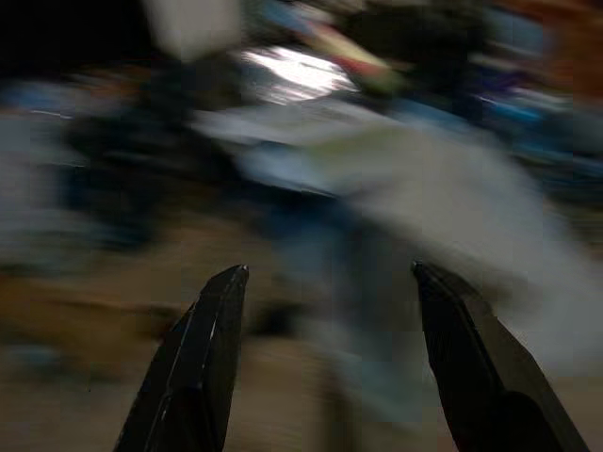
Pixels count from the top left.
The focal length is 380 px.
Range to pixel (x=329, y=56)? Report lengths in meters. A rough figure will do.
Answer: 0.36
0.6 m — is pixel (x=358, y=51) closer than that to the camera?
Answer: yep
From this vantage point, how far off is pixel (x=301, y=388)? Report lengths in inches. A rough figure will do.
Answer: 7
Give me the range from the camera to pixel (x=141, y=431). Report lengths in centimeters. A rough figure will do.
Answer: 6
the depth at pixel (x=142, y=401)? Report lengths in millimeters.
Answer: 65
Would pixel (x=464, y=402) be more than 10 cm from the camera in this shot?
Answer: nope
